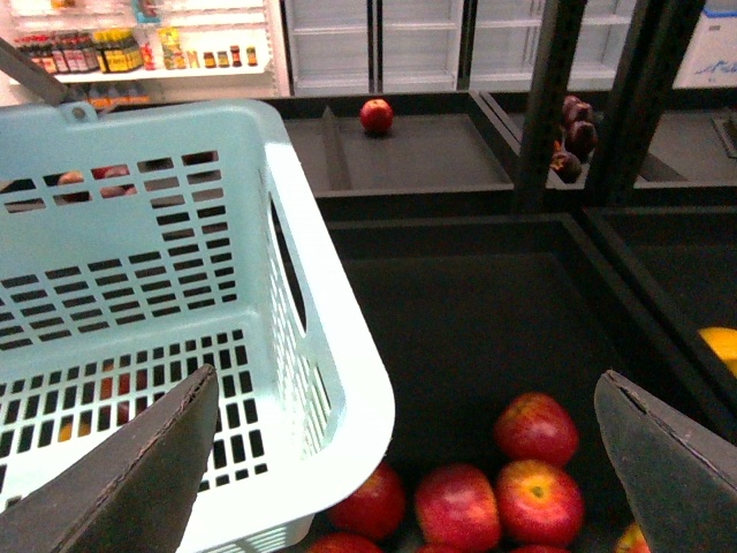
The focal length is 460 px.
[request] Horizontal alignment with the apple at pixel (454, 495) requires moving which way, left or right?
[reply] Right.
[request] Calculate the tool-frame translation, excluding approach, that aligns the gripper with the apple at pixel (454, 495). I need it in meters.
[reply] 0.066 meters to the right, then 0.290 meters down.
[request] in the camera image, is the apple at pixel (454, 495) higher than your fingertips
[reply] No.
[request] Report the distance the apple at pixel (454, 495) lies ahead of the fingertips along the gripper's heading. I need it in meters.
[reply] Approx. 0.175 meters.
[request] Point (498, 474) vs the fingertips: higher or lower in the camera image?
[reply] Lower.
